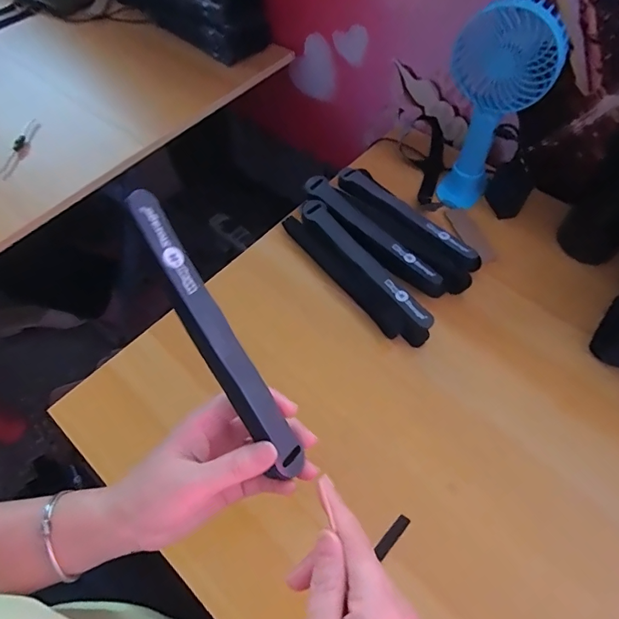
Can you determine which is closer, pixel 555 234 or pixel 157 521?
pixel 157 521

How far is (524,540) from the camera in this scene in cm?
39.6

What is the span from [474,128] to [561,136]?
0.115 meters

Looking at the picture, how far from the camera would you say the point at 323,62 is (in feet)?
2.502

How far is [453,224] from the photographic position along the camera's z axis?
558 millimetres

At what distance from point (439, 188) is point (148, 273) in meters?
0.659

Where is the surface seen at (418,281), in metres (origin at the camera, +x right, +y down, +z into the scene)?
(0.121, -0.031, 0.488)

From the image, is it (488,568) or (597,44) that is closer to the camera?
(488,568)

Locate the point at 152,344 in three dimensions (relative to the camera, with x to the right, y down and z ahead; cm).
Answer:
(-17.9, 4.0, 50.1)

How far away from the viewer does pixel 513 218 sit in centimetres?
57.5

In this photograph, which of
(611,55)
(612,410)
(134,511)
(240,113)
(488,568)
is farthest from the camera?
(240,113)

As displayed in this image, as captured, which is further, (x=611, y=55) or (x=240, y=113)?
(x=240, y=113)

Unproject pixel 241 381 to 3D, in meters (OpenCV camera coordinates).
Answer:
(-0.045, 0.048, 0.294)

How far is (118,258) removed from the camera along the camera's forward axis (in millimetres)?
880

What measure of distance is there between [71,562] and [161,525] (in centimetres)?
6.4

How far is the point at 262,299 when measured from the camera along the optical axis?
1.721ft

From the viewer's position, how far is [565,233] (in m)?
0.540

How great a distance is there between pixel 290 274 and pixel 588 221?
1.149 feet

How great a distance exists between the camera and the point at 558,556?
0.386 meters

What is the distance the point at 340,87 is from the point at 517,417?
63.7 centimetres

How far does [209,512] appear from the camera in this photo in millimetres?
299

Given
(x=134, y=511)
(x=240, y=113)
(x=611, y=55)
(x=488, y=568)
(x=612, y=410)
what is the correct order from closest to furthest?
(x=134, y=511) → (x=488, y=568) → (x=612, y=410) → (x=611, y=55) → (x=240, y=113)

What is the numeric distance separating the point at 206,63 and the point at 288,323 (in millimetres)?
532
